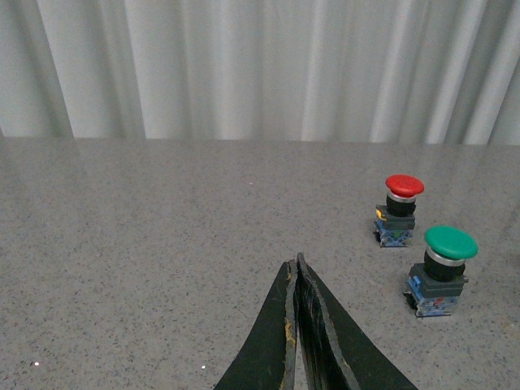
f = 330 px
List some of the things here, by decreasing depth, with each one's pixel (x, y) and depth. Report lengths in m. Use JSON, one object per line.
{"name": "red push button", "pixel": [403, 186], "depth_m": 0.333}
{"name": "green push button", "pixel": [448, 241], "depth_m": 0.255}

